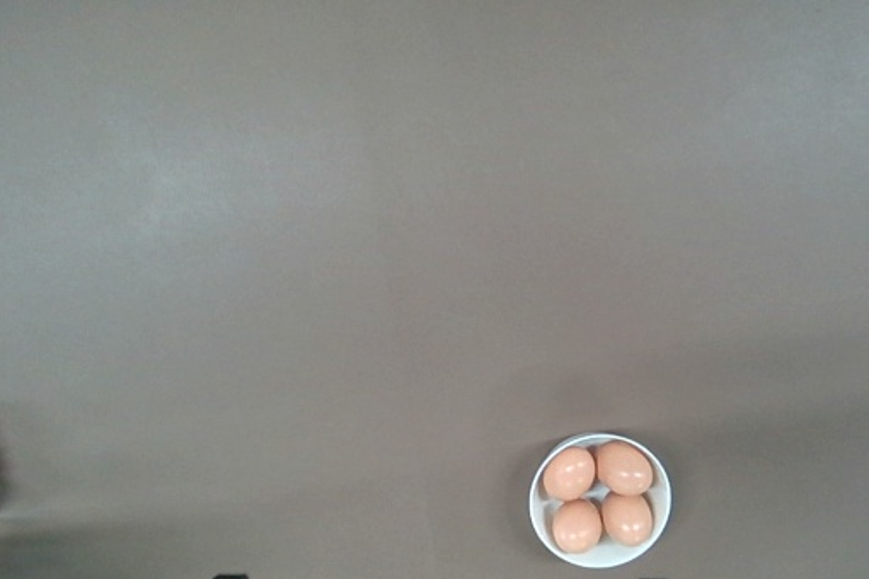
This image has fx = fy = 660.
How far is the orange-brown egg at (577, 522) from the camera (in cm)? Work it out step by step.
True size ≈ 4.3 cm
Edges: (577, 499), (577, 552)
Apparent size = 552 − 499 = 53 px
Distance = focal length × true size / apparent size = 660 × 4.3 / 53 = 53.5 cm
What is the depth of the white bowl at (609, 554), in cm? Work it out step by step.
True size ≈ 11.7 cm
Edges: (530, 500), (670, 500)
Apparent size = 670 − 530 = 140 px
Distance = focal length × true size / apparent size = 660 × 11.7 / 140 = 55.2 cm
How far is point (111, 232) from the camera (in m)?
0.551
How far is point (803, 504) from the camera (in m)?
0.599
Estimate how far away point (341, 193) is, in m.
0.546
